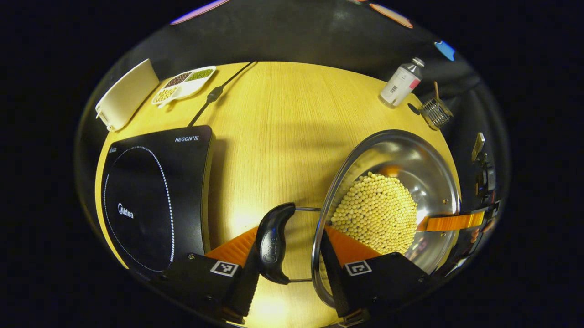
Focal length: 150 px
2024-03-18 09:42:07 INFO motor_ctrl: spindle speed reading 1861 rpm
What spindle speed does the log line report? The log line reports a spindle speed of 1861 rpm.
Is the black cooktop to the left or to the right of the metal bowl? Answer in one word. Left
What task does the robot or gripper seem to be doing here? It seems to be handling a metal pan or bowl of pale round beans near an induction cooktop.
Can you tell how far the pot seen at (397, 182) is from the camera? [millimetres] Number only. 191
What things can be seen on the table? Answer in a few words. Cooktop, metal bowl of beans, bottle, divided tray, white container, wire holder
